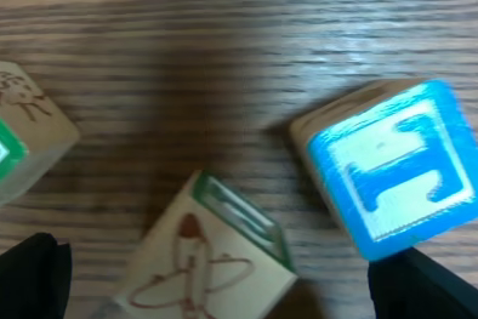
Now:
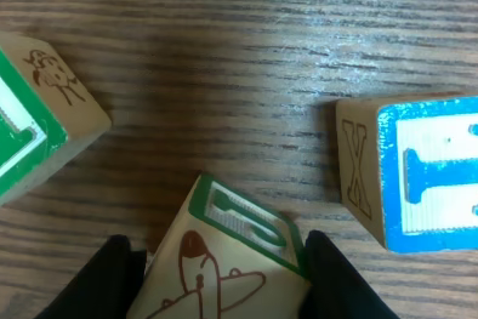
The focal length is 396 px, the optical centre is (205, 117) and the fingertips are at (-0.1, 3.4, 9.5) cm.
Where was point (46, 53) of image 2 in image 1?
[12, 74]
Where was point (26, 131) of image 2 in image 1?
out of view
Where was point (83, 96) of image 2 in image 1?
[49, 111]
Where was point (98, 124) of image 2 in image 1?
[65, 136]
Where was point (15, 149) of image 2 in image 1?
out of view
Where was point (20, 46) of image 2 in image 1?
out of view
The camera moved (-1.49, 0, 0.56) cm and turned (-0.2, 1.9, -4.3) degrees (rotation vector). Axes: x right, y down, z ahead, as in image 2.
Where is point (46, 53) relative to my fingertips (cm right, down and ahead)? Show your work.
Same point in image 1: (12, 74)
Lens distortion: small
With the camera's turn undone = (12, 74) rotated by (0.2, -1.9, 4.3) degrees = (-1, 57)
Shift in x = -1 - 46 = -47 px
Pixels from centre = -1 - 205 = -206 px
Depth = (focal length * move right - pixels from centre * move ahead) / shift = (396 * (-1.49) - (-206) * 0.56) / (-47) = (-590.04 - (-115.36)) / (-47) = -474.68 / (-47) = 10.1 cm
Right of the camera = (x - centre x) * depth / focal length = (46 - 205) * 10.1 / 396 = -4.1 cm
Down from the camera = (y - centre y) * depth / focal length = (53 - 117) * 10.1 / 396 = -1.6 cm
Offset = (right, down, depth) - fingertips = (-4.1, -1.6, 10.1) - (-0.1, 3.4, 9.5) = (-4.0, -5.0, 0.6) cm
Would the fingertips close on that exact spot? no
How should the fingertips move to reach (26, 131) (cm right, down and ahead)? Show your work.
Same point in image 1: out of view, so can't triangulate
Depth ~ 8.1 cm
Right of the camera = (x - centre x) * depth / focal length = (26 - 205) * 8.1 / 396 = -3.7 cm
Down from the camera = (y - centre y) * depth / focal length = (131 - 117) * 8.1 / 396 = 0.3 cm
Offset = (right, down, depth) - fingertips = (-3.7, 0.3, 8.1) - (-0.1, 3.4, 9.5) = (-3.6, -3.1, -1.4) cm
Would the fingertips close on that exact spot? no
